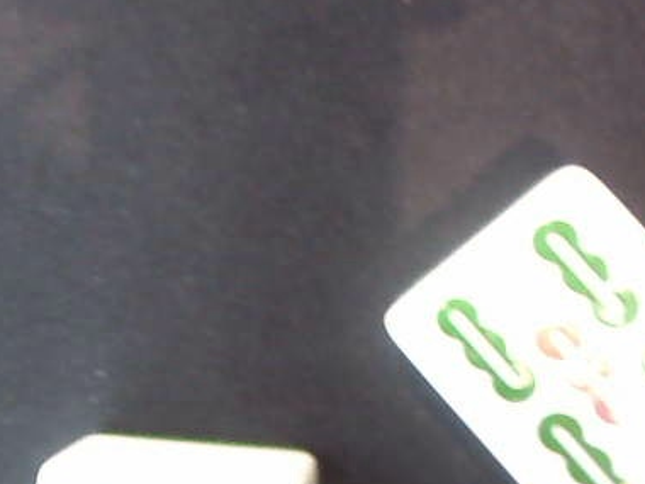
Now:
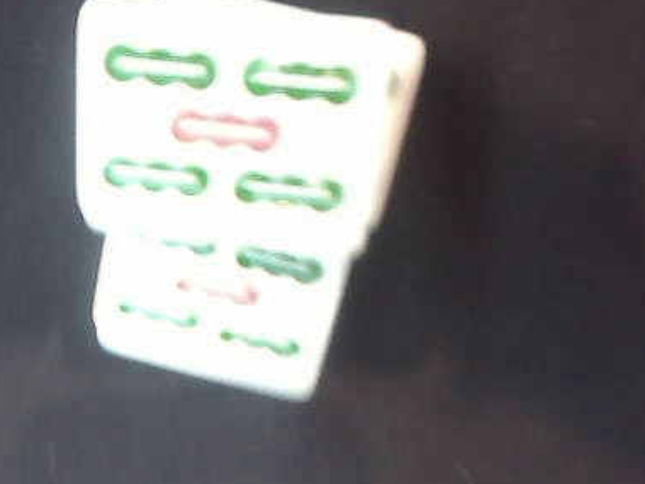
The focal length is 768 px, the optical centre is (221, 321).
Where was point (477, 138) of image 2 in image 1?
out of view
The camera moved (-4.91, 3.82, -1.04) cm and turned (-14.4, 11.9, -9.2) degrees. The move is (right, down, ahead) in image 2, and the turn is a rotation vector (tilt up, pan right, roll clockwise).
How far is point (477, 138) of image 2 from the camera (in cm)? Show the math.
In image 1: out of view, so can't triangulate
Estimated depth ~ 15.2 cm
